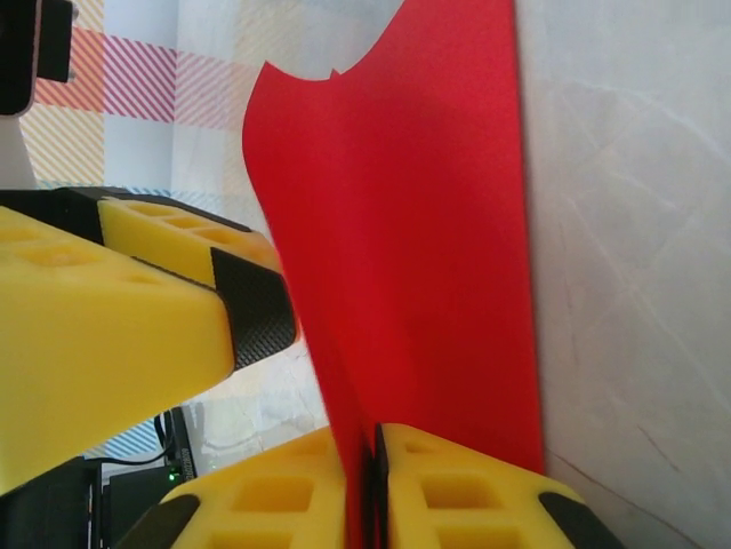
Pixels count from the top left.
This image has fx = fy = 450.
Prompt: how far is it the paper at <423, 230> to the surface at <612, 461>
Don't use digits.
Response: Six centimetres

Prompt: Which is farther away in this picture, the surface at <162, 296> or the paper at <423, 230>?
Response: The paper at <423, 230>

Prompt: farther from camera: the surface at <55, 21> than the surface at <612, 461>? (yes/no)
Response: Yes

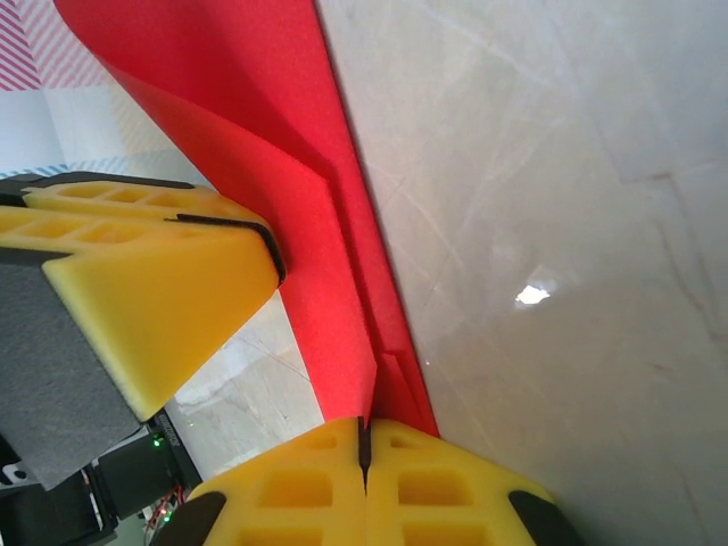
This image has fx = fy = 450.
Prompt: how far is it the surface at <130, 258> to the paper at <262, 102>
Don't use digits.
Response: Four centimetres

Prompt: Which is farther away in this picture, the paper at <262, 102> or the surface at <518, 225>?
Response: The paper at <262, 102>

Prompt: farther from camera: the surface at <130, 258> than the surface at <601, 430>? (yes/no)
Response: Yes

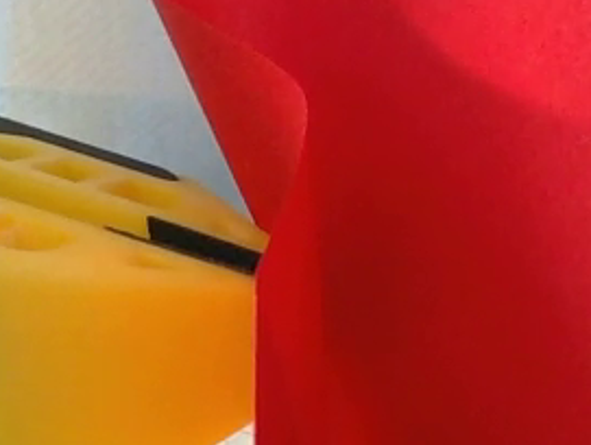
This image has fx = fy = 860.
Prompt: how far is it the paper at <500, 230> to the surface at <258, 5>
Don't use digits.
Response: Six centimetres

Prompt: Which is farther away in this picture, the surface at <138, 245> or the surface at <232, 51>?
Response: The surface at <232, 51>

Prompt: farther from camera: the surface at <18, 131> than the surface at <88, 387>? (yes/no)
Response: Yes

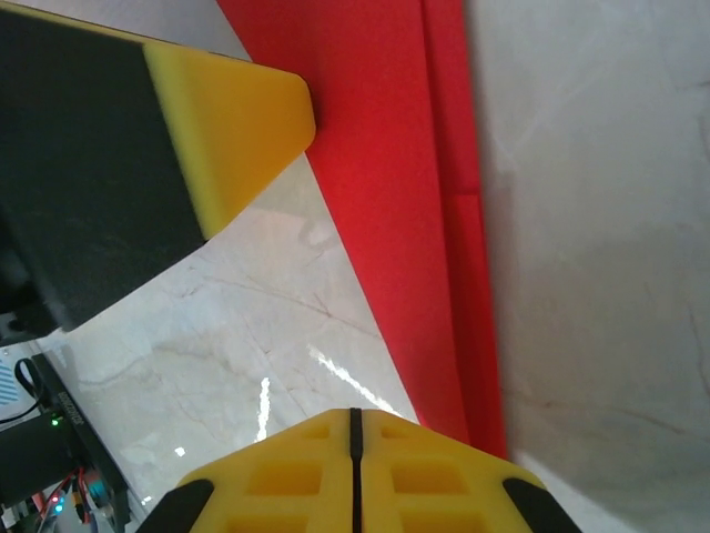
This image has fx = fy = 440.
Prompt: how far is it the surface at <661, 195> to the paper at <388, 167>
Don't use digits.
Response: Five centimetres

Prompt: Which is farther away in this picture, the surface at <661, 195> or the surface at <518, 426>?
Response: The surface at <518, 426>

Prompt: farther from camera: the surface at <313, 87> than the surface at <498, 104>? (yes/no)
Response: Yes

